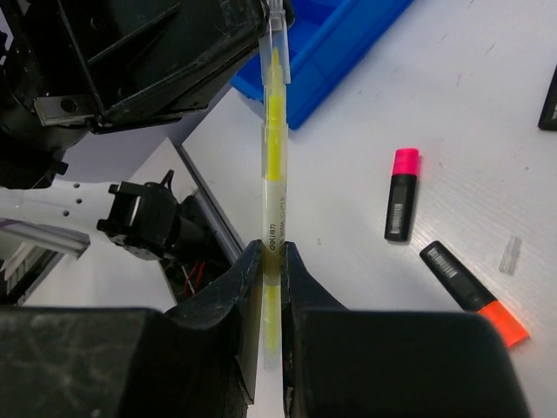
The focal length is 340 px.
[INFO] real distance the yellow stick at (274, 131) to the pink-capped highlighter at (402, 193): 0.268 m
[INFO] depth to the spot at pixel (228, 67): 0.132 m
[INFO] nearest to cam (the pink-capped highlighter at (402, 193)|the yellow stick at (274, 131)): the yellow stick
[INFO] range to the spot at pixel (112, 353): 0.031 m
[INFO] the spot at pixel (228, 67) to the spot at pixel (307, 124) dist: 0.381 m
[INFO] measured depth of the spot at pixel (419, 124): 0.399 m
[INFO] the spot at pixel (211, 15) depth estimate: 0.113 m
